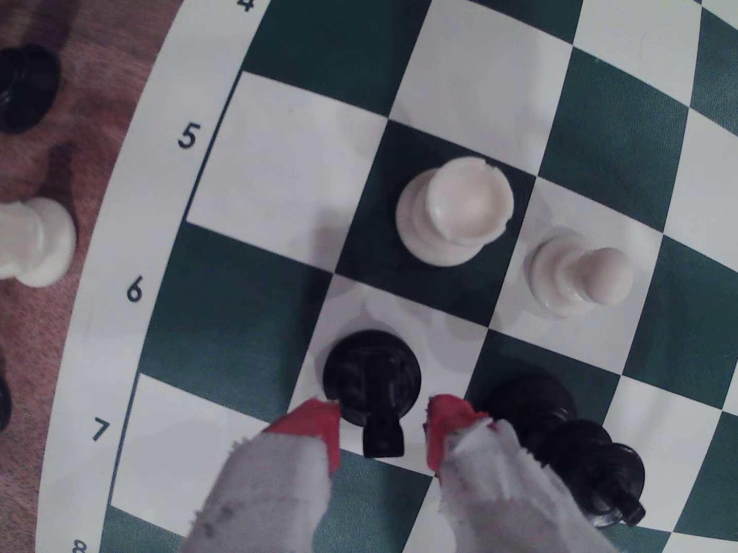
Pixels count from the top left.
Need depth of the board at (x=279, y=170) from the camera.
14.3 centimetres.

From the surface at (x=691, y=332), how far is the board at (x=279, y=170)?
11.3 centimetres.

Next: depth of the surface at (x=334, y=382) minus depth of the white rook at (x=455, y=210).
2.0 centimetres.

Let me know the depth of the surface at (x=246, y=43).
14.3 centimetres.

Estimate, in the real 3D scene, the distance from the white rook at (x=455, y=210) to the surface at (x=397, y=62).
5.2 centimetres.

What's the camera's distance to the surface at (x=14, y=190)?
14.2 centimetres.

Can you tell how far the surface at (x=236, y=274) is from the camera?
14.3 centimetres.

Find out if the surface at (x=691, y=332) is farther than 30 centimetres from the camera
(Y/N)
N.

